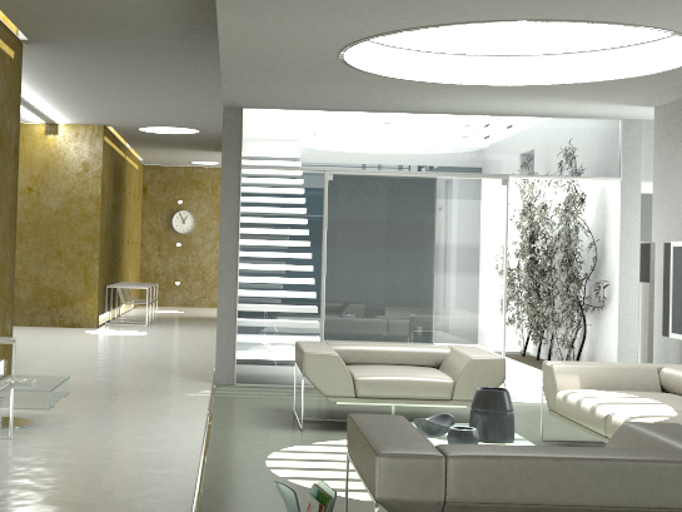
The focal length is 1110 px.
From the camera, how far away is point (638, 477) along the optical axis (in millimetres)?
4058

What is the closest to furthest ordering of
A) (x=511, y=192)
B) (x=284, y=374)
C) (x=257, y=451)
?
(x=257, y=451) → (x=284, y=374) → (x=511, y=192)

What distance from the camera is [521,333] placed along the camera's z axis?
14984mm

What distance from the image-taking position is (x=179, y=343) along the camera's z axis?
15336 millimetres

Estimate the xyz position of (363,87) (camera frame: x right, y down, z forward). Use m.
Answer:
(0.19, -1.42, 9.36)

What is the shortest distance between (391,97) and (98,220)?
893 centimetres

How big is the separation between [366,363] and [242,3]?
11.6 feet

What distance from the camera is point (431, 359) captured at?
890 cm

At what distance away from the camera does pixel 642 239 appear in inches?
447

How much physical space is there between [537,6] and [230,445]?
11.1 ft

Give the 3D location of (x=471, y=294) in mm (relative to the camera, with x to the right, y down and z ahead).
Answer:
(1251, 373, 10945)

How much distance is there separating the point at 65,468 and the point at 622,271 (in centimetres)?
656

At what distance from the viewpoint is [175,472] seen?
20.8 ft

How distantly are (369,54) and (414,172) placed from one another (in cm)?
248

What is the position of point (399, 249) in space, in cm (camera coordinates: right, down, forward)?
(56, -6, 1088)

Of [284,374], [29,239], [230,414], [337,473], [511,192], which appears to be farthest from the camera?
[29,239]

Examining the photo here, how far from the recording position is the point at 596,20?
6.68m

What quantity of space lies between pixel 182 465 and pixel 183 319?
14362mm

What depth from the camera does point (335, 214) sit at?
35.5 ft

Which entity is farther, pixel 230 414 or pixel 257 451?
pixel 230 414

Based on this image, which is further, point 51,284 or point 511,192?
point 51,284

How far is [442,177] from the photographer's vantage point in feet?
35.7

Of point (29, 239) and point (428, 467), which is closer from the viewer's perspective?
point (428, 467)
